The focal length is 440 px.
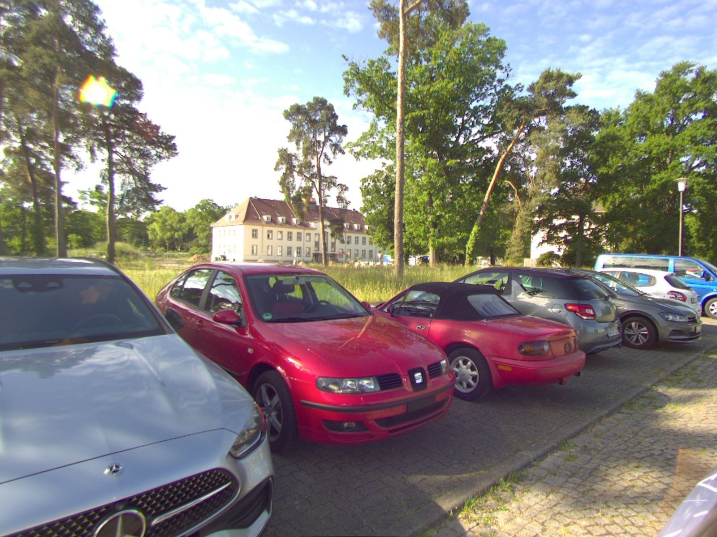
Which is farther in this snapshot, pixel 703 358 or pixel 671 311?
pixel 671 311

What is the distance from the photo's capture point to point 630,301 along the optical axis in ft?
28.6

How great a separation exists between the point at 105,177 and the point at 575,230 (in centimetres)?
4849

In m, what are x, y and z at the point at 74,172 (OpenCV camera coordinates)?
(-26.95, -8.71, 41.85)

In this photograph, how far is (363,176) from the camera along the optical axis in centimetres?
7532

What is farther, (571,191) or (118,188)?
(571,191)

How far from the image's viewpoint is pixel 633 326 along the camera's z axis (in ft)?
28.7

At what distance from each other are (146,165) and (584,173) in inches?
1982

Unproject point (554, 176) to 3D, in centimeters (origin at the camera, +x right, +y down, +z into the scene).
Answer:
(1895, -865, 4321)

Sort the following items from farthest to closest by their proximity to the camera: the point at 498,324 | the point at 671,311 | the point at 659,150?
the point at 659,150, the point at 671,311, the point at 498,324

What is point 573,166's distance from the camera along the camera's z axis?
53.0 metres

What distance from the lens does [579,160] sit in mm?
56511

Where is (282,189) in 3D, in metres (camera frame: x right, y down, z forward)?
(-9.47, -9.59, 55.51)

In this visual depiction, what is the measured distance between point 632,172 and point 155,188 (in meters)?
50.2

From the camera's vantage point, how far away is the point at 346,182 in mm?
56666

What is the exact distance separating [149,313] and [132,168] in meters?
45.9

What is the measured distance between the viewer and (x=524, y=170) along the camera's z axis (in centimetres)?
4573

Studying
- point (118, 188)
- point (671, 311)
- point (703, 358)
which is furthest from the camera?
point (118, 188)

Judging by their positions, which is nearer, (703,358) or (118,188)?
(703,358)

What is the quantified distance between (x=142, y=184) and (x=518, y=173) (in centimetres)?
3793

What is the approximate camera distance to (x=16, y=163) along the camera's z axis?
43193 millimetres

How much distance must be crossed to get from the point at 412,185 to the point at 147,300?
46.4 m

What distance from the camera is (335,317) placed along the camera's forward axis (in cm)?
417
